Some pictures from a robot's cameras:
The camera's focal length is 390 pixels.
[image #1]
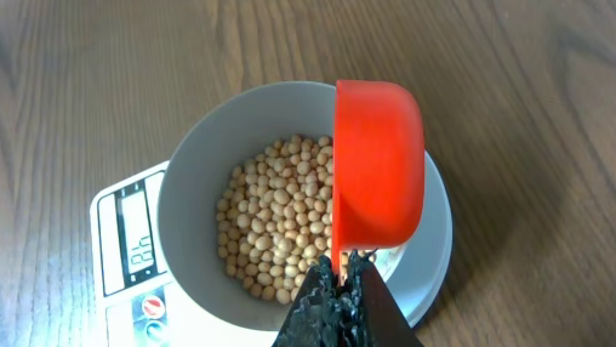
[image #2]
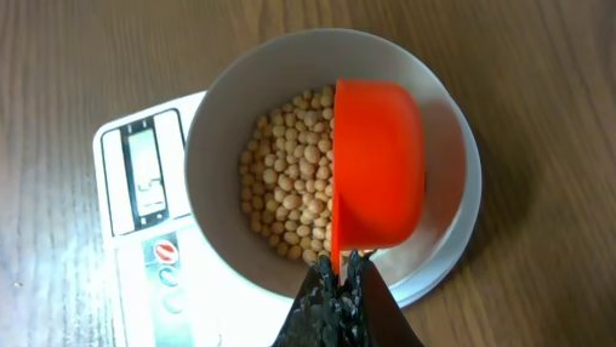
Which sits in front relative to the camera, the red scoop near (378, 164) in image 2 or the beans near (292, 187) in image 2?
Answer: the red scoop
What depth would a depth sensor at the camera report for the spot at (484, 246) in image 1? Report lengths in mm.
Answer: Somewhere near 234 millimeters.
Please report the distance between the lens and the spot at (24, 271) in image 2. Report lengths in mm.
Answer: Depth: 256 millimeters.
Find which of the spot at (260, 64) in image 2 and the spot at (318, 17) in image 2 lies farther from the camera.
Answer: It would be the spot at (318, 17) in image 2.
